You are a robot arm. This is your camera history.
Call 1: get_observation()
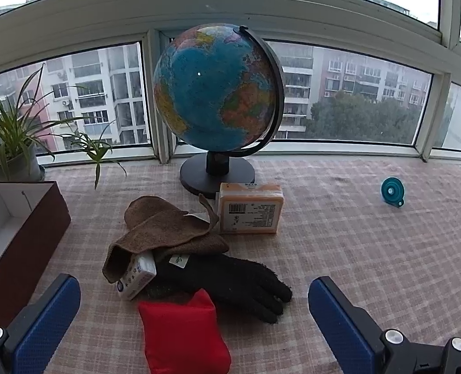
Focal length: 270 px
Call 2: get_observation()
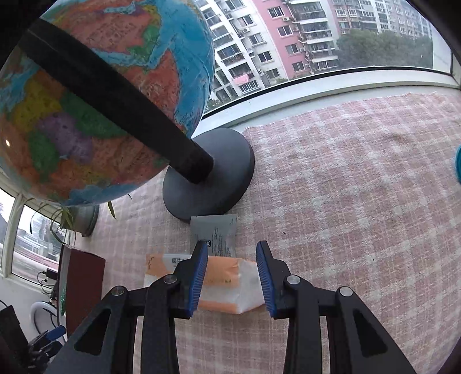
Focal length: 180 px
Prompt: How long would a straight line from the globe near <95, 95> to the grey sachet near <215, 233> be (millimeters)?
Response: Approx. 195 mm

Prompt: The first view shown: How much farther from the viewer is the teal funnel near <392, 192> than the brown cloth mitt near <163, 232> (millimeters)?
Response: Approx. 196 mm

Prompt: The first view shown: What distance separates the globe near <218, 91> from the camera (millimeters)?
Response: Approx. 391 mm

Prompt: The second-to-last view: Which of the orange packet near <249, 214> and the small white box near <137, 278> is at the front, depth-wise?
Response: The small white box

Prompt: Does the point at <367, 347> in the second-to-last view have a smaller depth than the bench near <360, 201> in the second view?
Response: Yes

